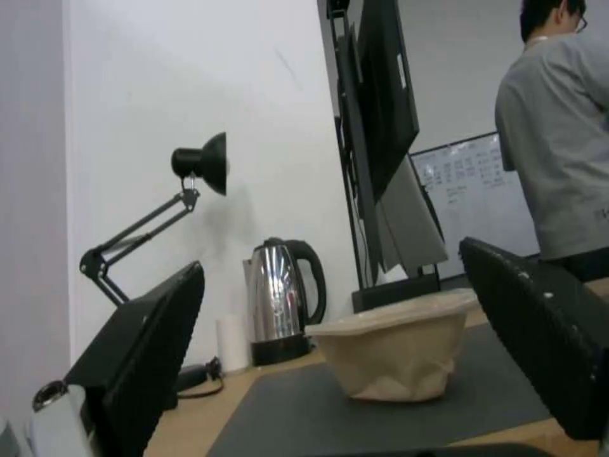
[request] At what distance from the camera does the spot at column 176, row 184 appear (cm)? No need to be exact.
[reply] About 95 centimetres from the camera.
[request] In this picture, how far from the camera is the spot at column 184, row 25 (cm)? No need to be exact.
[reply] Maybe 101 centimetres.
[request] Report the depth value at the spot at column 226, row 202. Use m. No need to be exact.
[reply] 0.94 metres.
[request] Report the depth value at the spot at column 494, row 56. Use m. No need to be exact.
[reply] The depth is 3.02 metres.
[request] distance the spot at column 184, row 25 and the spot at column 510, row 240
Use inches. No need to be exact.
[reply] approx 109 inches
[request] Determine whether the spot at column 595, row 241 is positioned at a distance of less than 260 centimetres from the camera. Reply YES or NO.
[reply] YES
